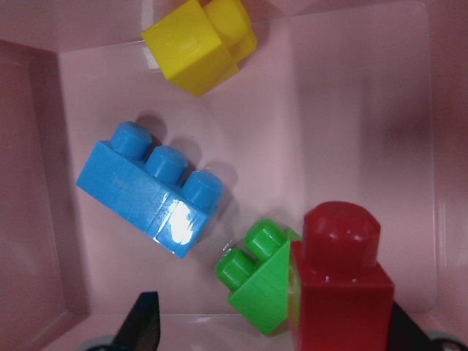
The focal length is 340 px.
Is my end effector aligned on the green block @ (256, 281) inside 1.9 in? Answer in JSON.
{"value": true}
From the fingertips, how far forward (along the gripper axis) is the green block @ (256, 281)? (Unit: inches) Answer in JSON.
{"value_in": 2.8}
